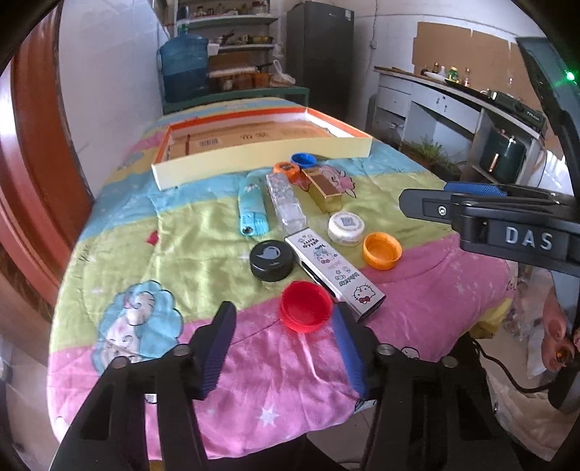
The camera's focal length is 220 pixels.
The depth at point x=242, y=240 is 17.6 cm.
In the comparison between point x=166, y=304 and point x=297, y=420, the closer to the camera is point x=297, y=420.
From where the picture was taken, point x=335, y=108 is about 205.1 cm away.
